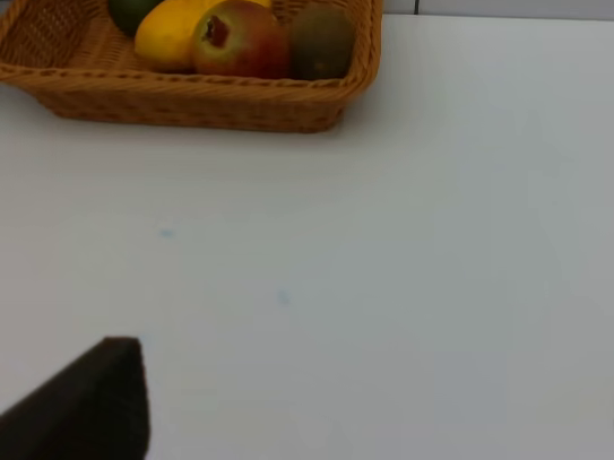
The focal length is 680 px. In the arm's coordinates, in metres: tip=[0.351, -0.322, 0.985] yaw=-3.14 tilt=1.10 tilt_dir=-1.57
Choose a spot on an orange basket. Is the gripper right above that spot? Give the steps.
Orange basket: pixel (192, 105)
Where the gripper would land: below the image
Error right in the image ≈ -0.131 m
Error up in the image ≈ 0.337 m
Image right, in the arm's axes = (cos(yaw), sin(yaw)) = (cos(-3.14), sin(-3.14)) = (-1.000, -0.002)
Image up, in the arm's axes = (-sin(yaw), cos(yaw)) = (0.002, -1.000)
Move = error right * image right + error up * image up = -0.131 * (-1.000, -0.002) + 0.337 * (0.002, -1.000) = (0.132, -0.337) m
New position = tip + move = (0.351, -0.322) + (0.132, -0.337) = (0.483, -0.659) m
Distance to move = sqrt(0.132^2 + (-0.337)^2) = 0.362 m
Lined up (within 0.02 m)? 0.362 >= 0.02, so no
